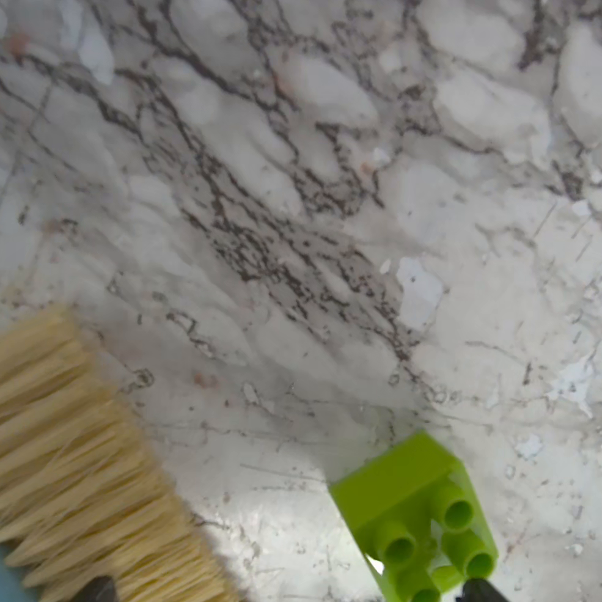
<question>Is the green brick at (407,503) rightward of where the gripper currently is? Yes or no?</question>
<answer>yes</answer>
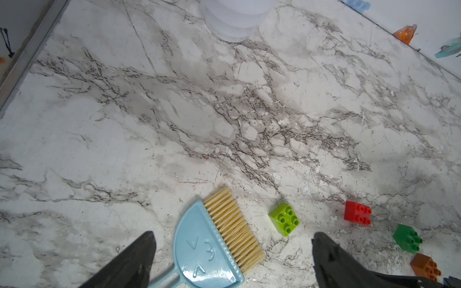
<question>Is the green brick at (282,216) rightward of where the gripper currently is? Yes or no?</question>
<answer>yes</answer>
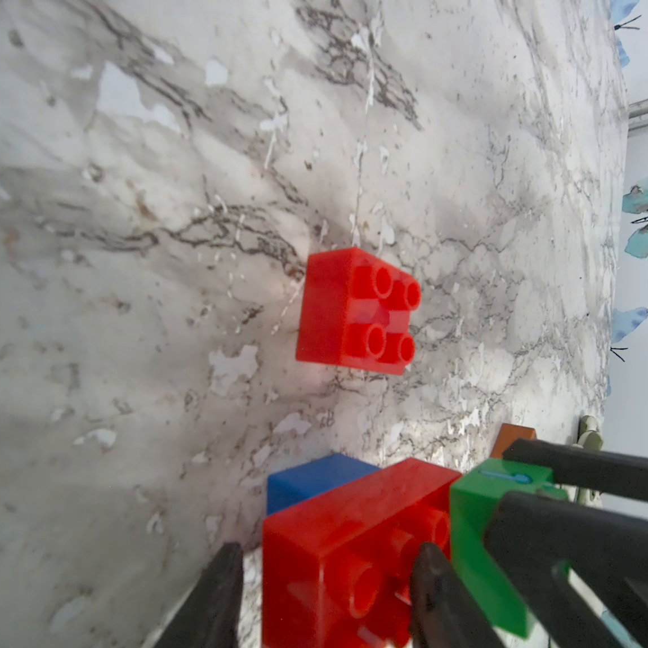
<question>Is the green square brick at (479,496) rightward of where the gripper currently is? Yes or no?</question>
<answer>yes</answer>
